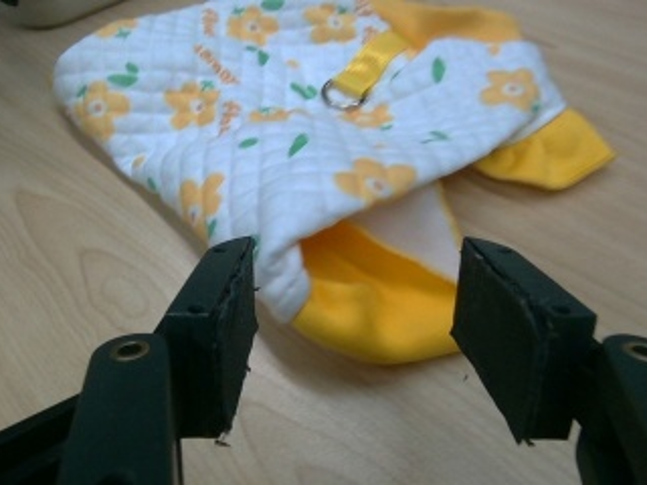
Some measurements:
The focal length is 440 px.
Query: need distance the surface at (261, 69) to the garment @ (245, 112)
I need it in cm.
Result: 3.6 centimetres
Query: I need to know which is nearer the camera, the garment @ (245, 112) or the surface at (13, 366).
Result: the surface at (13, 366)
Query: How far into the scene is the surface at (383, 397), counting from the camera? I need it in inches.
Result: 5.7 inches
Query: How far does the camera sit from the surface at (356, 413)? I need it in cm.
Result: 14.3 centimetres
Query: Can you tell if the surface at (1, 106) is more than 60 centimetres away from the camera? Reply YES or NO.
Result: NO
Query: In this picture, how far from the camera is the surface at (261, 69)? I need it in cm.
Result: 22.6 centimetres
